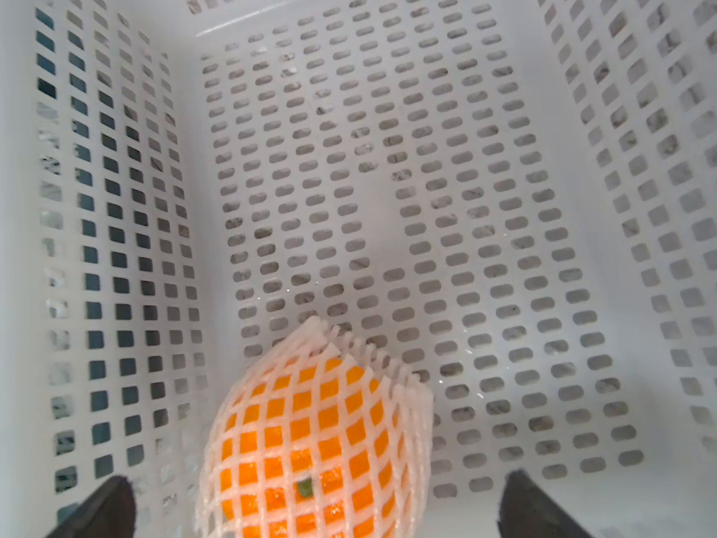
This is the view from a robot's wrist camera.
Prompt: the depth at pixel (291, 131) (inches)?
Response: Pixel (291, 131) sits about 9.0 in away.

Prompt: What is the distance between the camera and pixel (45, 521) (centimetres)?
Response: 11.3 cm, roughly.

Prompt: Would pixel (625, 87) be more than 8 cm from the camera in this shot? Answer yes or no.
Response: yes

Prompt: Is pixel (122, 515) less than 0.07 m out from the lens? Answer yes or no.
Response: no

